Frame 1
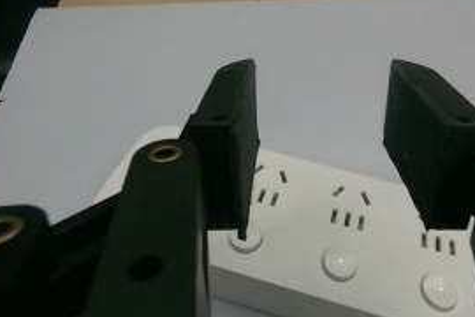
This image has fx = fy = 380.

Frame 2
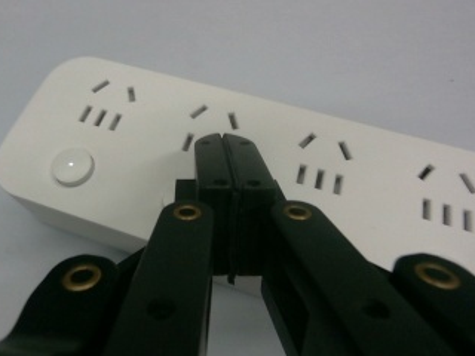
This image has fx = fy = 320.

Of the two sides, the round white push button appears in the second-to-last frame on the right.
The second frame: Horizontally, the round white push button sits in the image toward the left.
